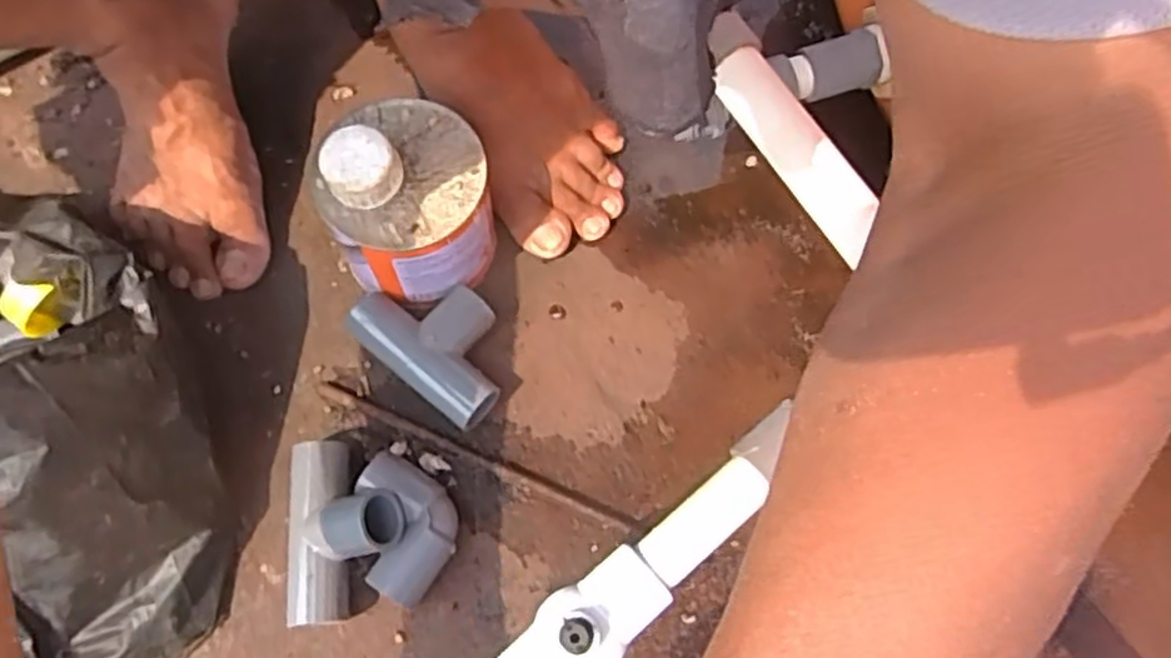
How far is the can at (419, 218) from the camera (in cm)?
50.2
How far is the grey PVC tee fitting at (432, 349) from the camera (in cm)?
51.8
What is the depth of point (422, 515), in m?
0.463
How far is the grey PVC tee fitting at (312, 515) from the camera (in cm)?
46.2
